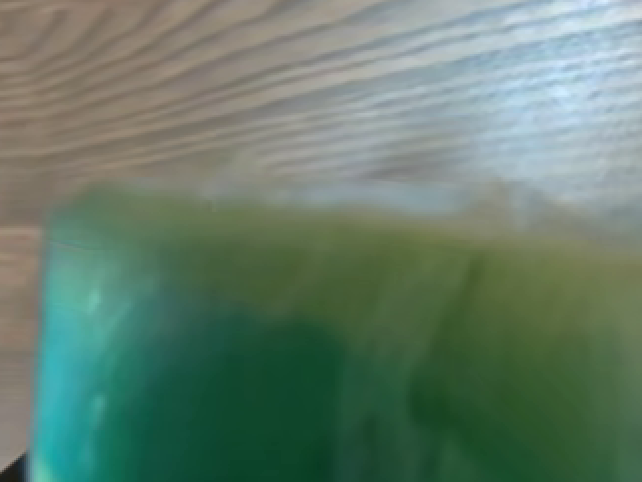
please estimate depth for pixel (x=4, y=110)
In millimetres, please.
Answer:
roughly 375 mm
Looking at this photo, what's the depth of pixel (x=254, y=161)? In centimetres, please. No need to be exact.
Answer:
roughly 35 cm
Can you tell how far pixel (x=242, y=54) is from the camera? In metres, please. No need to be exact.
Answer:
roughly 0.34 m
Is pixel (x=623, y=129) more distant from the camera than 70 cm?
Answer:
no
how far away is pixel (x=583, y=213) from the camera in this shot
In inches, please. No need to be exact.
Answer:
roughly 12 in
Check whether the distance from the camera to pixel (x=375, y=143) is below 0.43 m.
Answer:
yes
